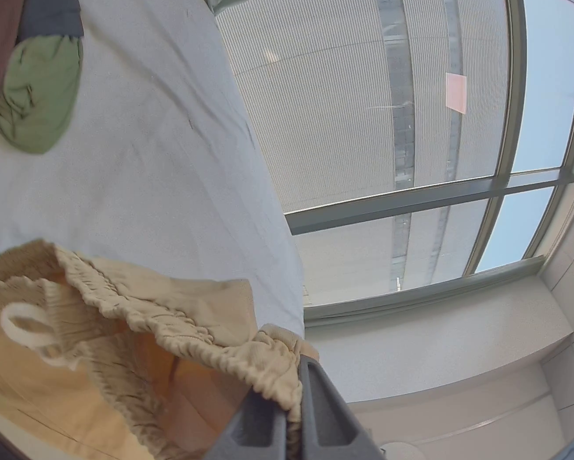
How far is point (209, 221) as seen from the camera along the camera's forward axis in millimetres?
513

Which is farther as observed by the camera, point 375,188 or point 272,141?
point 375,188

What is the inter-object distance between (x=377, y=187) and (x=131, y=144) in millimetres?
1444

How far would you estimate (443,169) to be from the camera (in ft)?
4.432

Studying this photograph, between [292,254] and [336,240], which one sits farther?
[336,240]

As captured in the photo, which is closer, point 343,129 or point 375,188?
point 343,129

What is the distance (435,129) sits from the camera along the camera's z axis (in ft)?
3.887

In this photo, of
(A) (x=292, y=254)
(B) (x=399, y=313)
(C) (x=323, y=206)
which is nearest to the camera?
(A) (x=292, y=254)

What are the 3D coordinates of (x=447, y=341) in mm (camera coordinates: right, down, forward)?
(1415, 960, 1604)

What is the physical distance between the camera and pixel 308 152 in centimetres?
130.9

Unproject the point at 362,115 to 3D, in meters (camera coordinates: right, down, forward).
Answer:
(0.421, -0.640, 1.162)

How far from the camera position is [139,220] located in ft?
0.994

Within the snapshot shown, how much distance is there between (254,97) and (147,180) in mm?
982

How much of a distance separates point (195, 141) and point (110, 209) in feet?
1.023

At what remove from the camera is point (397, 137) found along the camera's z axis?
123.8cm

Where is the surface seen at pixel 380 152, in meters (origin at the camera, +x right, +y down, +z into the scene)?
(0.568, -0.478, 1.302)

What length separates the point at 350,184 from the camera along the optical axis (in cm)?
145.3

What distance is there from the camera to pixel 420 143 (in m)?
1.248

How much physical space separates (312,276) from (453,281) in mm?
1367

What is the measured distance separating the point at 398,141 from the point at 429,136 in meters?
0.214

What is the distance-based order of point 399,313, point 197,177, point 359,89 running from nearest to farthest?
point 197,177
point 359,89
point 399,313

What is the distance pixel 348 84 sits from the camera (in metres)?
1.056

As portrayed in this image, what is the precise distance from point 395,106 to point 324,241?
99.7cm
